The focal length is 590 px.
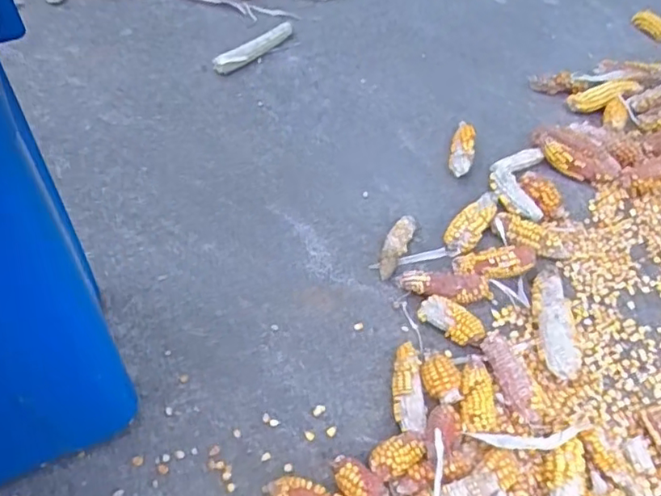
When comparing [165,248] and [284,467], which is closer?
[284,467]

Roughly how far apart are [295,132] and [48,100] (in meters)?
0.368

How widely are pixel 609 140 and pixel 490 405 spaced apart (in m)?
0.520

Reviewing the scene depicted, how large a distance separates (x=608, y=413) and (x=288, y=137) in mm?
573

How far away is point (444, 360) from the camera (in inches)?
25.24

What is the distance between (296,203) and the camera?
32.27 inches

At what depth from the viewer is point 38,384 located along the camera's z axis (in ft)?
1.561

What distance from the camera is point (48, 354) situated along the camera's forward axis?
46.3cm

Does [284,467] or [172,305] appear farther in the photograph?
[172,305]

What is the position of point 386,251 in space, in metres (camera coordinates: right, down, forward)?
(0.072, 0.005, 0.753)

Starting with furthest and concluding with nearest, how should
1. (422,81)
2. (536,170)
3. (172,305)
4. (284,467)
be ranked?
(422,81), (536,170), (172,305), (284,467)

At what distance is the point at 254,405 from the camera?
0.622 meters

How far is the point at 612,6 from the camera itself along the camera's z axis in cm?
133.7

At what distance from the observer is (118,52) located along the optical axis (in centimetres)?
100.9

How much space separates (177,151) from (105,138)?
4.35 inches

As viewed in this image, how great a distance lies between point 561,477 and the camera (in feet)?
1.816

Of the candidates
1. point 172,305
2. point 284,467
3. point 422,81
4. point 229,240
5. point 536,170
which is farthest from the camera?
point 422,81

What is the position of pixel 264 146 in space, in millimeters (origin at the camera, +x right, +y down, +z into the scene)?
(-99, -152, 877)

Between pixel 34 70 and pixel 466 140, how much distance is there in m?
0.673

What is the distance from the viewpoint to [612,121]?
946mm

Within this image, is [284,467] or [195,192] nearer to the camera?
[284,467]

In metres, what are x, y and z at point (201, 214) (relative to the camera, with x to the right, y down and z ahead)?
(-0.173, -0.045, 0.785)

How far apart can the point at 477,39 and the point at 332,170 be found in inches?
19.05
